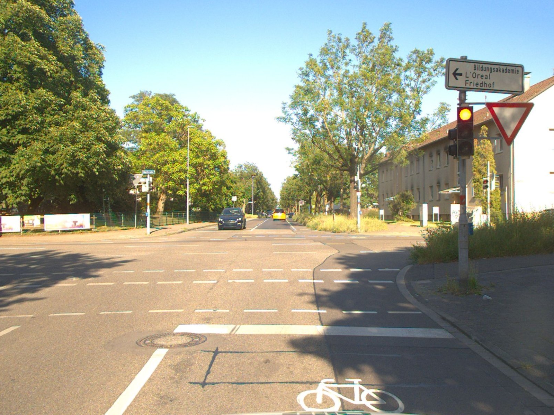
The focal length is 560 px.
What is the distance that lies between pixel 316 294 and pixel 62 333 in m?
4.31

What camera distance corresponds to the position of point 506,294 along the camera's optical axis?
354 inches

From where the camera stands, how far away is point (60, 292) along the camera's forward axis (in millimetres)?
10370

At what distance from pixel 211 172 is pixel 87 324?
46.0m

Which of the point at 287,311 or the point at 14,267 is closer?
the point at 287,311

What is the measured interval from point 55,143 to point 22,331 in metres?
24.1

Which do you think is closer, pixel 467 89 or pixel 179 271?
pixel 467 89

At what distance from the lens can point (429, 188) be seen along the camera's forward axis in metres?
53.2

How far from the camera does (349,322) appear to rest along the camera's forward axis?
7.36 meters

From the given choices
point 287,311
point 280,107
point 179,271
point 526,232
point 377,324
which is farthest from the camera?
point 280,107

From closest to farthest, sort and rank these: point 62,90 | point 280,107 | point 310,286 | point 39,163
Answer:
point 310,286 < point 39,163 < point 62,90 < point 280,107

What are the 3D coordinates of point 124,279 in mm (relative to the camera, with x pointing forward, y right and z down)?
(11910, -3217, 1449)

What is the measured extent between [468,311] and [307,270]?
18.1 ft

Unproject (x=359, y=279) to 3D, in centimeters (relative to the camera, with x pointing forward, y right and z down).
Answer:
(1152, 172, 142)

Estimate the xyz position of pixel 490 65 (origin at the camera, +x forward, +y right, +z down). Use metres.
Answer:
(9.63, 3.74, -2.37)

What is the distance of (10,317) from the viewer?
8.16m

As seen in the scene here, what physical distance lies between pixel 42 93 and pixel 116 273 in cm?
2044

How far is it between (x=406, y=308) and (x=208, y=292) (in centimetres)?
347

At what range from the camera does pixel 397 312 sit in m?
8.13

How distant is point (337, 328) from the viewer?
278 inches

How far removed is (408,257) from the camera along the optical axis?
1624 cm

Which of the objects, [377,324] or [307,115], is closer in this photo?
[377,324]

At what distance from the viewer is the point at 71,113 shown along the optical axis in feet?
101
